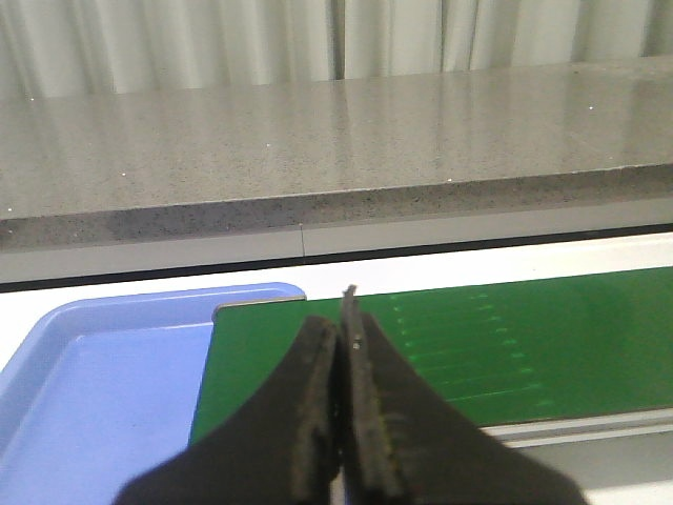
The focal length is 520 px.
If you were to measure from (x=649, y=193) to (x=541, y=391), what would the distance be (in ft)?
1.289

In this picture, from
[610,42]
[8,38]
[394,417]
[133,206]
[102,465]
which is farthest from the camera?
[610,42]

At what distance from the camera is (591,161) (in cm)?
62.0

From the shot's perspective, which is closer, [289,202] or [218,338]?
[218,338]

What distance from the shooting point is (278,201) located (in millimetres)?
581

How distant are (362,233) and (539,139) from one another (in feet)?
0.943

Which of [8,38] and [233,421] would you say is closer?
[233,421]

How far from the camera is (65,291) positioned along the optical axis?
1.944 feet

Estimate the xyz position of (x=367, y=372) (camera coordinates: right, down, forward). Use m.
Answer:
(0.005, 0.023, 0.085)

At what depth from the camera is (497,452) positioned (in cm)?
6.0

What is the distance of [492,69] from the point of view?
1.158 m

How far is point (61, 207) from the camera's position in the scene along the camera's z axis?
577 millimetres

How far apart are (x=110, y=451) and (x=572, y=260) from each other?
0.504 m

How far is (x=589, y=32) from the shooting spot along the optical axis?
3.818ft

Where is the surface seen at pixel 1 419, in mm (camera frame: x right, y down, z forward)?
(-257, 144, 400)

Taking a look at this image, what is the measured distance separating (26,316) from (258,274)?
24.4cm

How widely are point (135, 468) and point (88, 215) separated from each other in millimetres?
296

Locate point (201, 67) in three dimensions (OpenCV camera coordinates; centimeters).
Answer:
(-28.9, -34.9, 111.1)

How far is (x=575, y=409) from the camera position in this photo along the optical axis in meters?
0.322

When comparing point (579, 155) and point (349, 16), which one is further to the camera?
point (349, 16)

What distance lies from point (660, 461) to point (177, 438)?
0.350 metres

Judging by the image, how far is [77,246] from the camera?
587 mm

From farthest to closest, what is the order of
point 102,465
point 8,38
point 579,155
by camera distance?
point 8,38 → point 579,155 → point 102,465
